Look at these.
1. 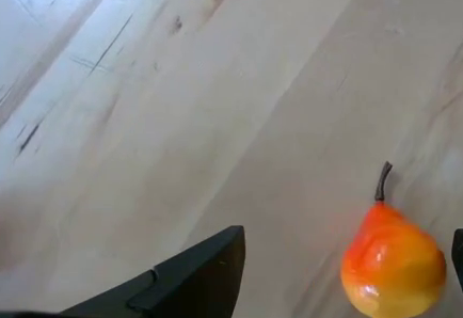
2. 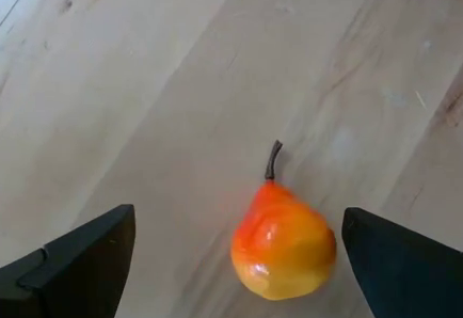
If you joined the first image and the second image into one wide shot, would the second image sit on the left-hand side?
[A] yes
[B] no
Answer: B
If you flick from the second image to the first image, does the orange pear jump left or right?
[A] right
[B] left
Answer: A
